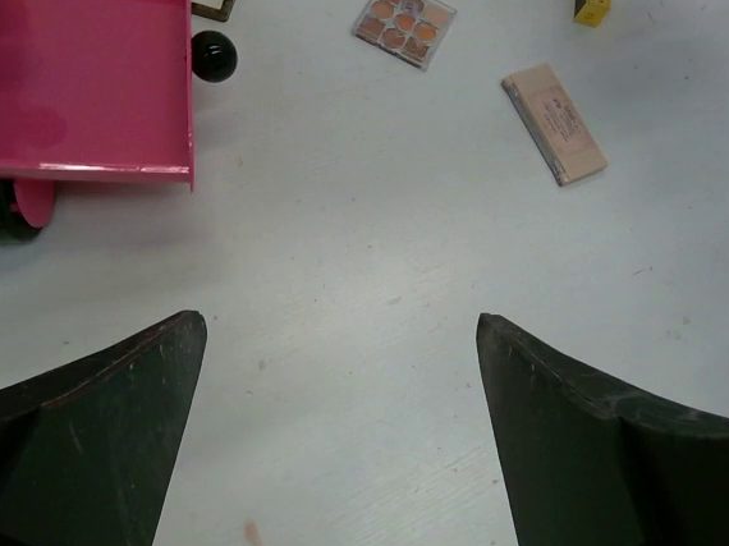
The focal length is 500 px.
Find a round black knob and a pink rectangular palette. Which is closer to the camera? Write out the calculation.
Round black knob: at (214, 51), depth ~ 30.2 cm
Pink rectangular palette: at (407, 23), depth ~ 42.6 cm
Comparison: 30.2 < 42.6
Answer: round black knob
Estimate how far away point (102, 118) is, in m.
0.290
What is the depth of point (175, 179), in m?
0.279
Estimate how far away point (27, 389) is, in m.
0.088
